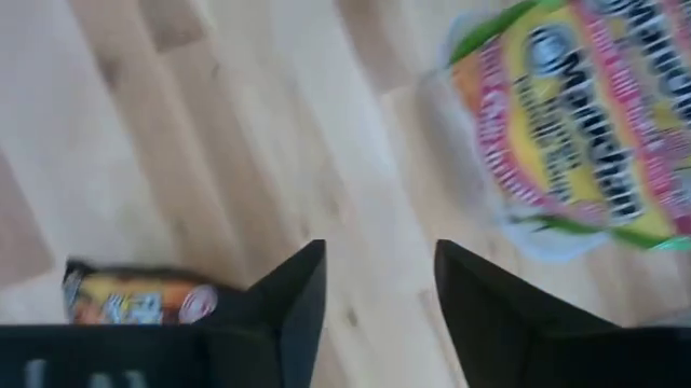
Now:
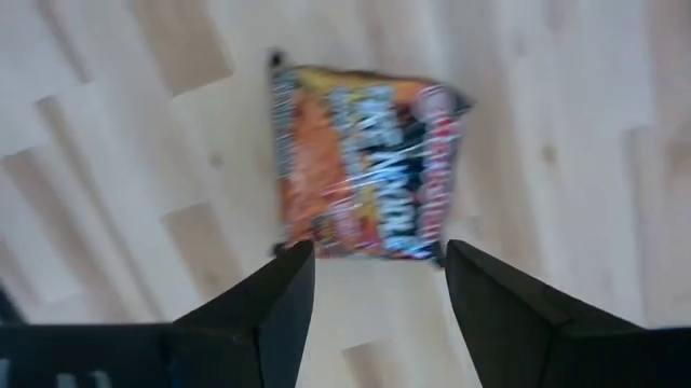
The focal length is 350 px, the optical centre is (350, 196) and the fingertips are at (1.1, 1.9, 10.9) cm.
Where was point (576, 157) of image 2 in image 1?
[378, 321]
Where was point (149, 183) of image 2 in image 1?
out of view
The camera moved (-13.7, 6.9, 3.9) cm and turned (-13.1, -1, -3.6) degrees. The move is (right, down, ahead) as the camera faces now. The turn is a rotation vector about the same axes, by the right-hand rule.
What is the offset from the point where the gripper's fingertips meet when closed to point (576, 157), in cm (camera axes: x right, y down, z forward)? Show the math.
Same point in image 1: (378, 321)
Lens distortion: small
Corrected for the turn = (378, 321) rotated by (13.1, 1, 3.6) degrees = (377, 238)
Shift in x = 377 − 576 = -199 px
Pixels from centre = 377 − 350 = 27 px
Depth = (focal length × move right − pixels from centre × move ahead) / shift = (350 × (-13.7) − 27 × 3.9) / (-199) = (-4795 − 105.3) / (-199) = -4900.3 / (-199) = 24.6 cm
Right of the camera = (x − centre x) × depth / focal length = (576 − 350) × 24.6 / 350 = 15.9 cm
Down from the camera = (y − centre y) × depth / focal length = (157 − 196) × 24.6 / 350 = -2.7 cm
From the fingertips = (right, down, depth) − fingertips = (15.9, -2.7, 24.6) − (1.1, 1.9, 10.9) = (14.8, -4.6, 13.7) cm
Between the fingers? no
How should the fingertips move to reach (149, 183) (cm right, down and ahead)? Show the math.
Same point in image 1: out of view, so can't triangulate
Depth ≈ 24.2 cm
Right of the camera ≈ -14.1 cm
Down from the camera ≈ -0.9 cm
From the fingertips = (right, down, depth) − fingertips = (-14.1, -0.9, 24.2) − (1.1, 1.9, 10.9) = (-15.2, -2.8, 13.3) cm
Between the fingers? no
